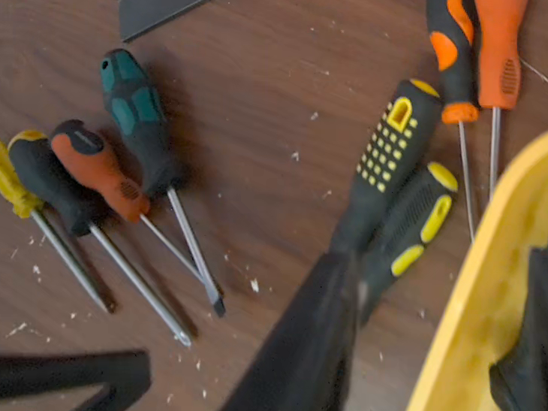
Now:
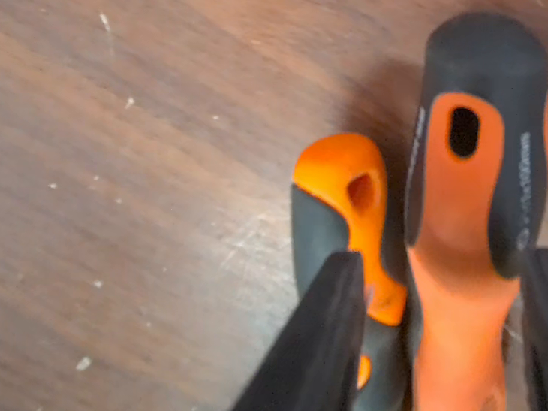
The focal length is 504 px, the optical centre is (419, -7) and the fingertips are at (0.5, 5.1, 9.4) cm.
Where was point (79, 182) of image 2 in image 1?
[325, 25]
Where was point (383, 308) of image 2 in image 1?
[463, 23]
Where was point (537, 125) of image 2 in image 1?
out of view
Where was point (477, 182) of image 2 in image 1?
out of view
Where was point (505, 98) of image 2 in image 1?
out of view
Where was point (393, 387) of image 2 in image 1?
[468, 64]
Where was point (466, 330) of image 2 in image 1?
[499, 21]
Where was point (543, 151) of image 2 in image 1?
out of view
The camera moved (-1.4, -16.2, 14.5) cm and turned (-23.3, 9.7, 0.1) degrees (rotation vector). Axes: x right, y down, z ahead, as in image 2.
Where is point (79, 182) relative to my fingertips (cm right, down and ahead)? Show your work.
In image 1: (325, 25)
Lens distortion: small
Corrected for the turn = (325, 25) rotated by (23.3, -9.7, -0.1) degrees = (223, -191)
Disparity in y = -191 - 182 = -373 px
Pixels from centre = -191 - (-7) = -184 px
Depth = (focal length * move down - pixels from centre * move ahead) / disparity = (504 * (-16.2) - (-184) * 14.5) / (-373) = (-8164.8 - (-2668)) / (-373) = -5496.8 / (-373) = 14.7 cm
Right of the camera: about -10.0 cm
Down from the camera: about 5.2 cm
Offset = (right, down, depth) - fingertips = (-10.0, 5.2, 14.7) - (0.5, 5.1, 9.4) = (-10.5, 0.1, 5.3) cm
If I closed now, would that point be between the fingertips? no
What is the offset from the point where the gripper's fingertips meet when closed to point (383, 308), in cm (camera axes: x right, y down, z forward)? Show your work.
In image 1: (463, 23)
Lens distortion: small
Corrected for the turn = (463, 23) rotated by (23.3, -9.7, -0.1) degrees = (376, -190)
Disparity in y = -190 - 308 = -498 px
Pixels from centre = -190 - (-7) = -183 px
Depth = (focal length * move down - pixels from centre * move ahead) / disparity = (504 * (-16.2) - (-183) * 14.5) / (-498) = (-8164.8 - (-2653.5)) / (-498) = -5511.3 / (-498) = 11.1 cm
Right of the camera: about -0.8 cm
Down from the camera: about 6.5 cm
Offset = (right, down, depth) - fingertips = (-0.8, 6.5, 11.1) - (0.5, 5.1, 9.4) = (-1.3, 1.4, 1.7) cm
If I closed now, would that point be between the fingertips? no
